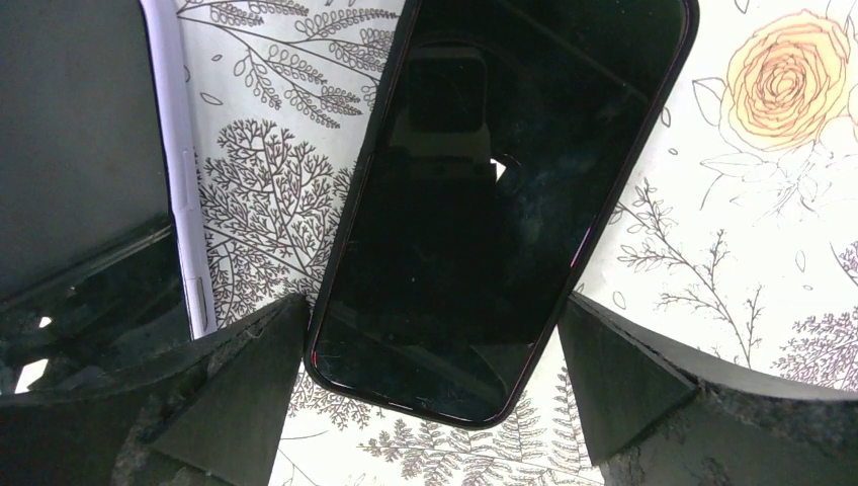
How far off are the gripper fingertips from the black phone located at (528, 81), in cm? Answer in JSON.

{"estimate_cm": 7.6}

how much do we shift the wrist sideways to center the fingers on the phone case located at (487, 424)
Measure in cm. Answer in JSON. Use signs: + is right.

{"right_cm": 2.1}

